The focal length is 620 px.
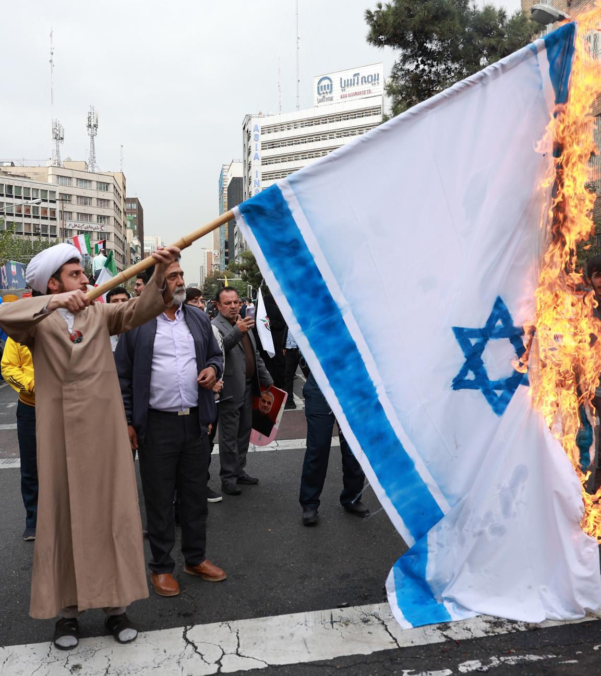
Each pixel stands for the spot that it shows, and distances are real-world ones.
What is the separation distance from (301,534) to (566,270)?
8.60 ft

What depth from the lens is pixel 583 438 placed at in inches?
147

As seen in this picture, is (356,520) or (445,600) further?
(356,520)

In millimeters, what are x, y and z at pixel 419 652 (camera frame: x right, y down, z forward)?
(570, 1505, 2949)

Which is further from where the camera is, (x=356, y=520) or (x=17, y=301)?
(x=356, y=520)

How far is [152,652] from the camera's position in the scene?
120 inches

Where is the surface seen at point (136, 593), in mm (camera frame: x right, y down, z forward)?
(-841, 1309, 3162)

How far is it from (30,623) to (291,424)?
18.3 ft

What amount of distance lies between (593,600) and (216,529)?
2705 mm

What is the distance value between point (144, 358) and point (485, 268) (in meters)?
2.03

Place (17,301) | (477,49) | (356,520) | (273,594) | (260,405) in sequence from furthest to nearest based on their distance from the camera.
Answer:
(477,49) → (260,405) → (356,520) → (273,594) → (17,301)

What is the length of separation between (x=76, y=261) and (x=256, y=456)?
159 inches

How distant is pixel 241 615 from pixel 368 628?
71 centimetres

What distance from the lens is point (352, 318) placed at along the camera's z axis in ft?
10.8

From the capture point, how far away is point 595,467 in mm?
3744

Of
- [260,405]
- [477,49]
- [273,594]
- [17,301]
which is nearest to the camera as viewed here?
[17,301]

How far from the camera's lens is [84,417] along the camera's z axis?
10.2 ft

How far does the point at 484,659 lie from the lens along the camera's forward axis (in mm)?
2871

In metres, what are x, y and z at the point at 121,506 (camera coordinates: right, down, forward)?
(-0.92, 0.87, 3.17)

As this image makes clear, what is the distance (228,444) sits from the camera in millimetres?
5695

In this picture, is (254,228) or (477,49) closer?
(254,228)

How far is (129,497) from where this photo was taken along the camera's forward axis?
3.19 meters

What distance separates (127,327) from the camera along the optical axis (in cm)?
333
